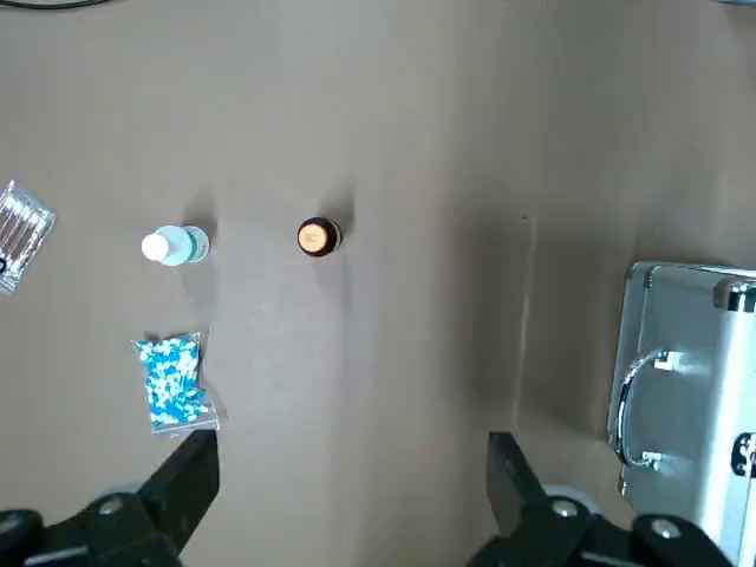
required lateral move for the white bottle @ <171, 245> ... Left.
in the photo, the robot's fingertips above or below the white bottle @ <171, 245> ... Below.
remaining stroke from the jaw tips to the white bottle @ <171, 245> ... 350 mm.
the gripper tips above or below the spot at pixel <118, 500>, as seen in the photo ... Above.
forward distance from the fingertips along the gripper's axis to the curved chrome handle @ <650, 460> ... 249 mm.
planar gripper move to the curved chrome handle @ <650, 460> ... Right 251 mm, then down 137 mm.
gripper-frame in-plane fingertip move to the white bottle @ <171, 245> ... Left 226 mm, then up 56 mm.
